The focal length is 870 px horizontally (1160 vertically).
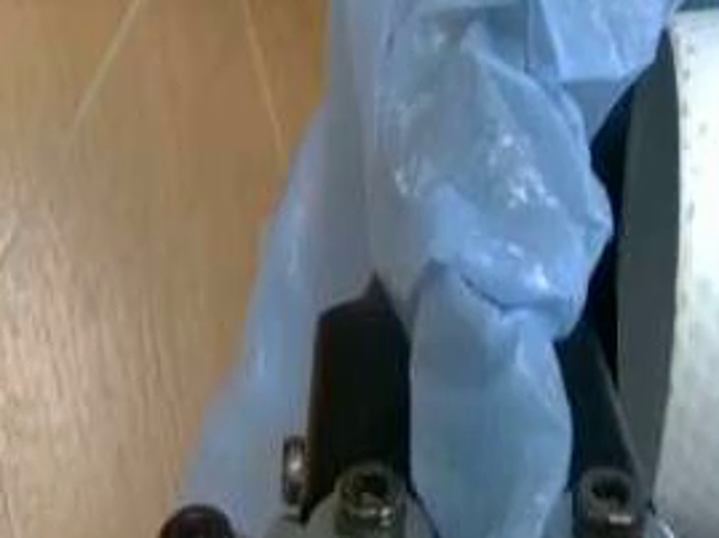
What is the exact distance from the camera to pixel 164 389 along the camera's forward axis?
378mm

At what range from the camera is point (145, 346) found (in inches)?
14.94

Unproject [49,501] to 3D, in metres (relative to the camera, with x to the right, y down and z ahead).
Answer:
(-0.126, 0.071, 0.357)

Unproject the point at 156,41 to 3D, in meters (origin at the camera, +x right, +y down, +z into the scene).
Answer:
(-0.094, -0.079, 0.408)

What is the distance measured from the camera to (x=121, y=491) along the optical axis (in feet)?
1.198

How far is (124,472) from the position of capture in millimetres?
367

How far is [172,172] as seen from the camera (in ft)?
1.303

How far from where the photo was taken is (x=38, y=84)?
0.389 m

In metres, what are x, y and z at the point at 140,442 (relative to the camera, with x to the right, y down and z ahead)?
(-0.092, 0.055, 0.371)

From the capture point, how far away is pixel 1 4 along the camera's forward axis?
39.1 centimetres

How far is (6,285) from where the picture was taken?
36.9 centimetres

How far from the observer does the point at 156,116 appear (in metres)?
0.401

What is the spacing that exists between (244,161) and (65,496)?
0.444 ft
